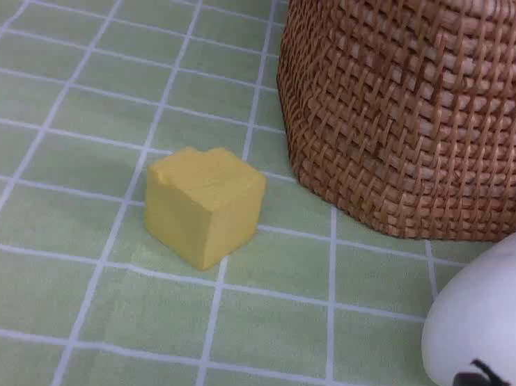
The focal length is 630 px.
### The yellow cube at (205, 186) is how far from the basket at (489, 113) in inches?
Approx. 5 in

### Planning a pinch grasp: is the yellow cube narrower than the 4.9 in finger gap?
Yes

